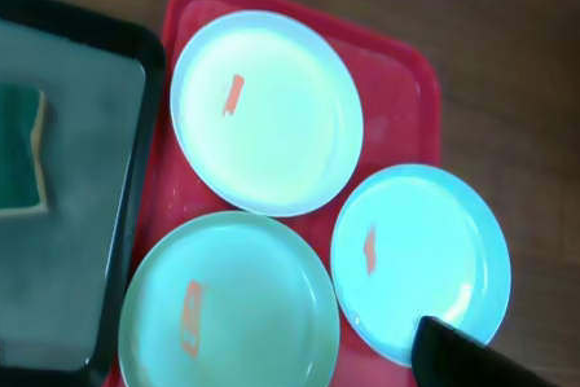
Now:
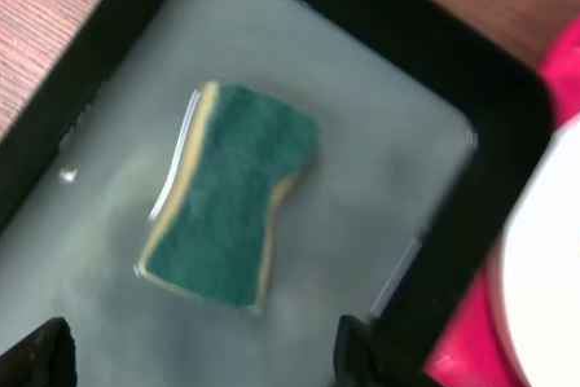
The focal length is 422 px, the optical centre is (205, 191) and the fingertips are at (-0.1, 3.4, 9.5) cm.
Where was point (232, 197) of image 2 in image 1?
[0, 147]
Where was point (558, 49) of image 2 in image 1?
[169, 9]
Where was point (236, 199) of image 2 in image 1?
[2, 146]
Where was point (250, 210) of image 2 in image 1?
[15, 150]
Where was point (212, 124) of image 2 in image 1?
out of view
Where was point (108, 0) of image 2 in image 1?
out of view
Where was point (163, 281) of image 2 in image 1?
out of view
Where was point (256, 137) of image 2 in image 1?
[1, 110]
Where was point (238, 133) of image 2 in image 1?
out of view
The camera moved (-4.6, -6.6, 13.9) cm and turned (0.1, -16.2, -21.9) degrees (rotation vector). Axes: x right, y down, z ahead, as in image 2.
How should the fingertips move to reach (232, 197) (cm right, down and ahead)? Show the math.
Match in image 1: (0, 147)
Lens distortion: small
With the camera's turn undone = (0, 147) rotated by (-0.1, 16.2, 21.9) degrees = (158, 105)
Shift in y = 105 − 197 = -92 px
Pixels from centre = 105 − 191 = -86 px
Depth = (focal length × move down − pixels from centre × move ahead) ÷ shift = (422 × (-6.6) − (-86) × 13.9) ÷ (-92) = (-2785.2 − (-1195.4)) ÷ (-92) = -1589.8 ÷ (-92) = 17.3 cm
Right of the camera = (x − centre x) × depth ÷ focal length = (232 − 205) × 17.3 ÷ 422 = 1.1 cm
Down from the camera = (y − centre y) × depth ÷ focal length = (197 − 191) × 17.3 ÷ 422 = 0.2 cm
Offset = (right, down, depth) − fingertips = (1.1, 0.2, 17.3) − (-0.1, 3.4, 9.5) = (1.2, -3.2, 7.8) cm
If I closed now, would that point be between the fingertips? no
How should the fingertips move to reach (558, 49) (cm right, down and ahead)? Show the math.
Match in image 1: (169, 9)
Lens distortion: small
With the camera's turn undone = (169, 9) rotated by (-0.1, 16.2, 21.9) degrees = (361, 26)
Shift in x = 361 − 558 = -197 px
Pixels from centre = 361 − 205 = 156 px
Depth = (focal length × move right − pixels from centre × move ahead) ÷ shift = (422 × (-4.6) − 156 × 13.9) ÷ (-197) = (-1941.2 − 2168.4) ÷ (-197) = -4109.6 ÷ (-197) = 20.9 cm
Right of the camera ≈ 17.7 cm
Down from the camera ≈ -7.1 cm
Offset = (right, down, depth) − fingertips = (17.7, -7.1, 20.9) − (-0.1, 3.4, 9.5) = (17.8, -10.5, 11.4) cm
If I closed now, would that point be between the fingertips? no
